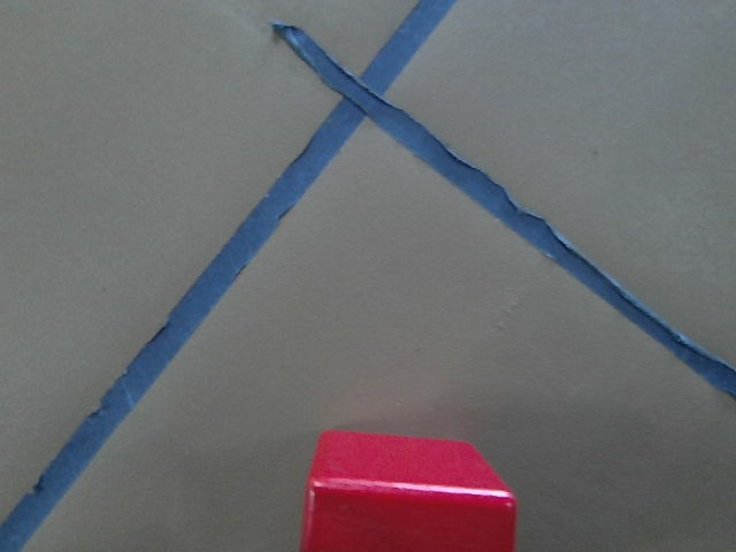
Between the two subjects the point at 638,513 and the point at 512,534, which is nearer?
the point at 512,534

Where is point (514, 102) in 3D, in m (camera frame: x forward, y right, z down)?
(0.179, 0.049, -0.059)

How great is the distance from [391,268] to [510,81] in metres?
0.075

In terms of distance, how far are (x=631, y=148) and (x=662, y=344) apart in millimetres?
66

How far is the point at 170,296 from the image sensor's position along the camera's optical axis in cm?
17.3

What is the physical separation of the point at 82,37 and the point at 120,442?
13.3 centimetres

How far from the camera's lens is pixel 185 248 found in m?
0.173

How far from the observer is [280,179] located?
0.575 feet

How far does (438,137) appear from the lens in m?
0.177

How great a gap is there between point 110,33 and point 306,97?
0.224 ft

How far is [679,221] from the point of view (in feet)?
0.584

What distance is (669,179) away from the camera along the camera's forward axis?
17.9 centimetres

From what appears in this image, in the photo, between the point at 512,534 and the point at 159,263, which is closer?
the point at 512,534

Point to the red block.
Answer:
(409, 493)

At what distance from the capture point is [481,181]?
17.7 centimetres

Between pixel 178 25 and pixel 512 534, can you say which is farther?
pixel 178 25

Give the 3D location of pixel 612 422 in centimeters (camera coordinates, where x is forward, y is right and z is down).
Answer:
(17.4, 7.9, 4.7)

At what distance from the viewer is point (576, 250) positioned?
0.176 m
